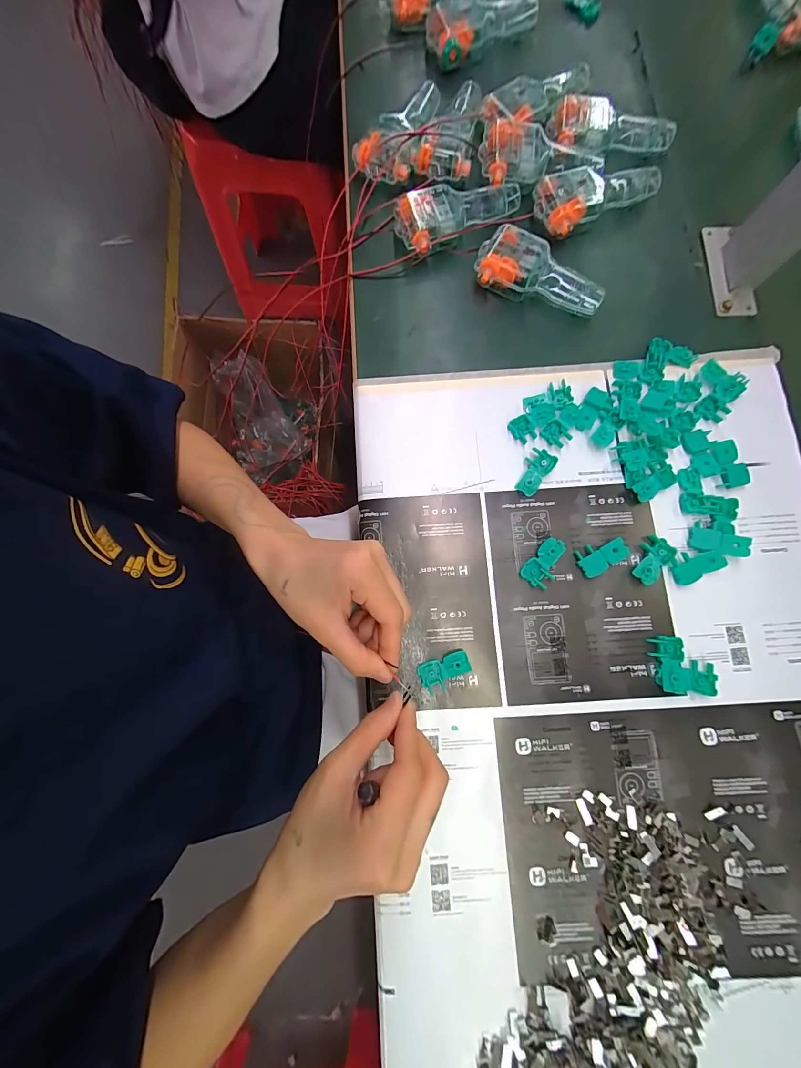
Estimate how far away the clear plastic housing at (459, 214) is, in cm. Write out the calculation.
Edges: (397, 237), (516, 184)
Real span ≈ 13.1 cm
Apparent span = √((516 − 397)² + (237 − 184)²) = 130 px
Focal length ≈ 360 px
Depth = focal length × real span / apparent span = 360 × 13.1 / 130 = 36.3 cm
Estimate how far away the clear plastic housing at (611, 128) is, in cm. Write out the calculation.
Edges: (551, 112), (672, 143)
Real span ≈ 12.9 cm
Apparent span = √((672 − 551)² + (143 − 112)²) = 125 px
Depth = focal length × real span / apparent span = 360 × 12.9 / 125 = 37.2 cm
